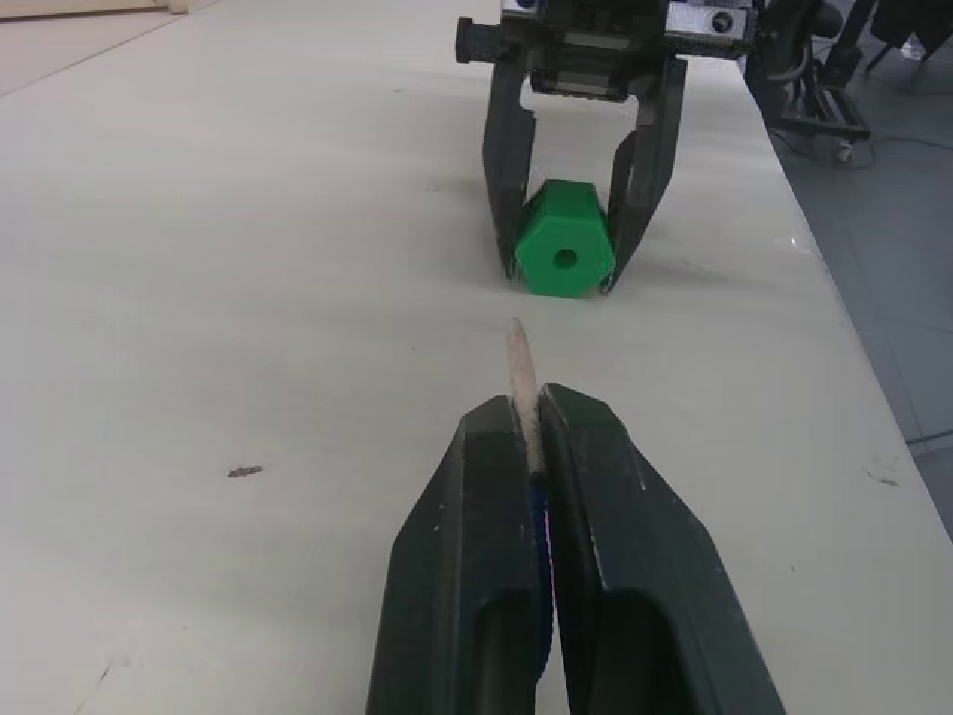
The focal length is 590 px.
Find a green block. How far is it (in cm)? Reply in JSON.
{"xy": [563, 249], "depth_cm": 17.9}
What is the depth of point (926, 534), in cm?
13.1
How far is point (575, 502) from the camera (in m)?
0.067
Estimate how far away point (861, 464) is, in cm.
14.6
